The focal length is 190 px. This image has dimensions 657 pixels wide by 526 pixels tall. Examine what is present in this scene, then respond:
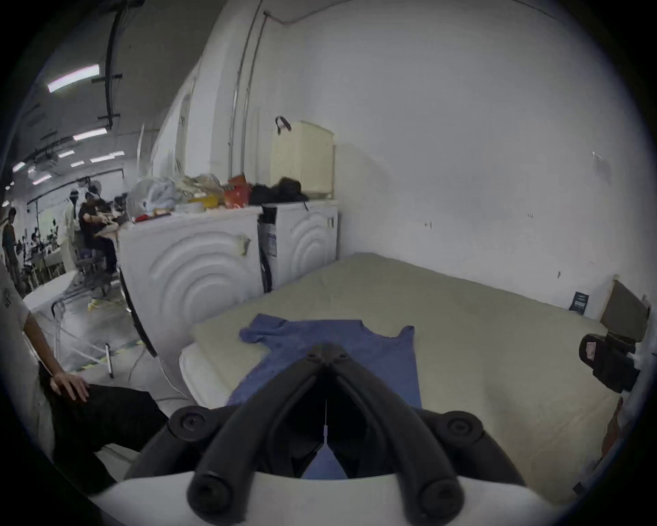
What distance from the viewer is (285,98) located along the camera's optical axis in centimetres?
138.6

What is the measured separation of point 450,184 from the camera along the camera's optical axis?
0.940m

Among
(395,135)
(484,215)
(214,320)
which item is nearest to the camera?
(214,320)

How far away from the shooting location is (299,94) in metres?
1.297

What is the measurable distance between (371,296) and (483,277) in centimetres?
80.3

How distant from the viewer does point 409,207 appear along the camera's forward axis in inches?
44.48

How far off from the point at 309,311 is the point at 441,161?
110.2 cm

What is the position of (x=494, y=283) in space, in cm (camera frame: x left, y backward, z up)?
(-102.6, -90.8, -11.8)

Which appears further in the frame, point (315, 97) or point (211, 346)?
point (315, 97)

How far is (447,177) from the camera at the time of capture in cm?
93.8

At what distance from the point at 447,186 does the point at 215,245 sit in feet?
4.022

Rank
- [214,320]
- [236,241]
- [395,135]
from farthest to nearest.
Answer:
1. [395,135]
2. [236,241]
3. [214,320]

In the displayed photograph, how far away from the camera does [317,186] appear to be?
118.1 centimetres

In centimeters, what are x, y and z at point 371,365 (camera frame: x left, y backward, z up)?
(-10.7, -43.8, -25.5)

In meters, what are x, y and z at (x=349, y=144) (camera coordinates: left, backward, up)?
(-0.149, -1.226, 0.859)

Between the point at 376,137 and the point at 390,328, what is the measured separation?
1186 mm

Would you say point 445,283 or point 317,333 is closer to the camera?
point 317,333

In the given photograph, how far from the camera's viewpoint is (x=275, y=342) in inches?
18.97

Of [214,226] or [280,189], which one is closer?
[214,226]

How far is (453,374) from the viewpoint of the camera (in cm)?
38.3

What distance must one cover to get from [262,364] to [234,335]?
0.157 meters

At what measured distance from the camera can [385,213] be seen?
4.044ft

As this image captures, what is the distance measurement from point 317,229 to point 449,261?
2.766 feet
